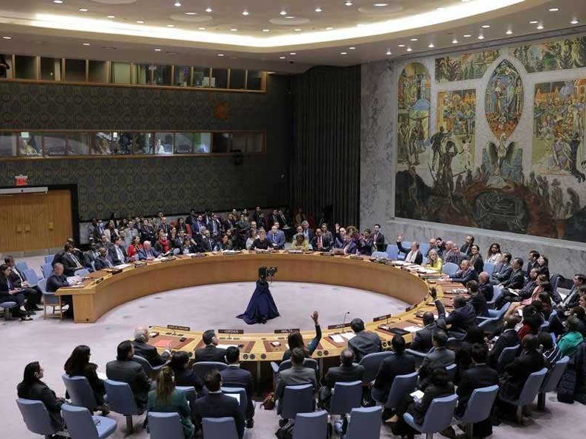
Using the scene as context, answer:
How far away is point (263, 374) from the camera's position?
805cm

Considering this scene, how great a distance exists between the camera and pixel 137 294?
529 inches

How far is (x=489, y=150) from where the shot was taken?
1596 cm

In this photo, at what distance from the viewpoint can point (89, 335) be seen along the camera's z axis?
35.0 feet

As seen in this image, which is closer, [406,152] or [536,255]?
[536,255]

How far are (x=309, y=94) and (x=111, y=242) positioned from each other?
9602mm

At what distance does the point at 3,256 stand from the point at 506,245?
45.8ft

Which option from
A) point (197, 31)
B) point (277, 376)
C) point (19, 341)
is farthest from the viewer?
point (197, 31)

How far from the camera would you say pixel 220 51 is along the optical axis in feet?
56.8

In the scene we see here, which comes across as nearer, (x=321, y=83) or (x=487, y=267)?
(x=487, y=267)

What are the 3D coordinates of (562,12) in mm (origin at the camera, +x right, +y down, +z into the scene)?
(5199, -3986, 12111)

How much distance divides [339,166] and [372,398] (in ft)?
47.2

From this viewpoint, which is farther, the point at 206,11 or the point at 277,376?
the point at 206,11

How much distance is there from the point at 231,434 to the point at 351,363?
1599 mm

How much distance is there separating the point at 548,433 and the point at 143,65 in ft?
54.4

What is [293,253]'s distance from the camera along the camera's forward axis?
1503 cm

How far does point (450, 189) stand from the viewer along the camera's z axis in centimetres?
1716

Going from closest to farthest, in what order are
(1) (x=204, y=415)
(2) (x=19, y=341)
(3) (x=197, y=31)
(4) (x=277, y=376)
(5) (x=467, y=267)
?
1. (1) (x=204, y=415)
2. (4) (x=277, y=376)
3. (2) (x=19, y=341)
4. (5) (x=467, y=267)
5. (3) (x=197, y=31)

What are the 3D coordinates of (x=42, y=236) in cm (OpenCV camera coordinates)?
(-757, 52, 1864)

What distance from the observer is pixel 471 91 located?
53.6ft

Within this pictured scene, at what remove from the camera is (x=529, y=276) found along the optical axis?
1170cm

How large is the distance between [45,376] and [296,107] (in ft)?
52.4

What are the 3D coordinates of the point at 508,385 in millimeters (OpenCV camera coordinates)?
(2476, 1907, 7194)
